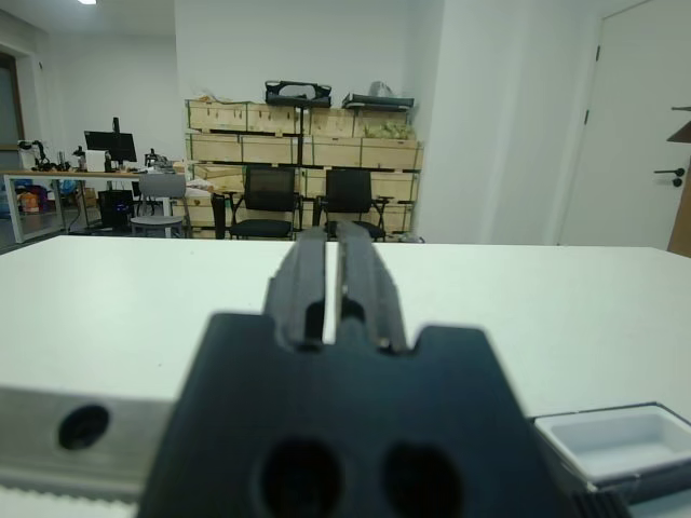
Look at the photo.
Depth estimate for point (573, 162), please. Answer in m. It's about 2.814 m away.
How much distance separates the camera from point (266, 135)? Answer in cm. Close to 296.9 cm.
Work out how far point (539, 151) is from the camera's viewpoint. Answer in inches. Around 110.4 in.
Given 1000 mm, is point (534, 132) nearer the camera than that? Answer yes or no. No
